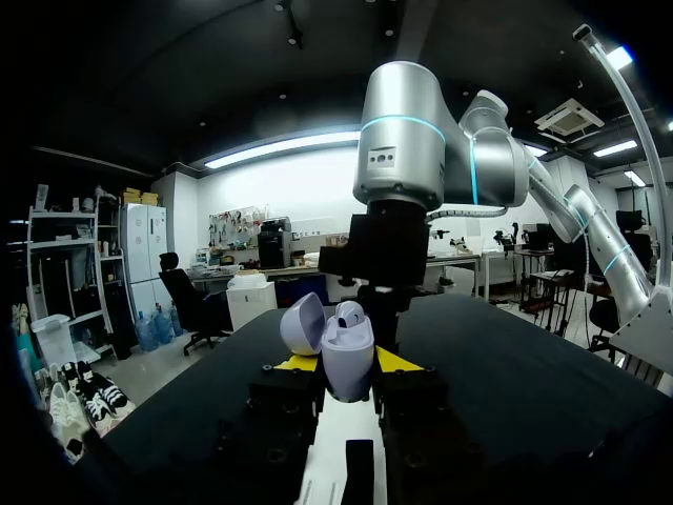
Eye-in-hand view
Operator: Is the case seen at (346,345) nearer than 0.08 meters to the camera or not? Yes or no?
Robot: no
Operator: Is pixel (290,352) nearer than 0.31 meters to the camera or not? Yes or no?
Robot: no
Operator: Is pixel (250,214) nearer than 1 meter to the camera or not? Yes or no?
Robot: no
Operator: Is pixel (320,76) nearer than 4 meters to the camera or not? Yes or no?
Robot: yes
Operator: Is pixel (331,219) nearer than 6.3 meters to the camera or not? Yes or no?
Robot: yes
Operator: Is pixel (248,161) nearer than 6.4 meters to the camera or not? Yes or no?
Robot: yes
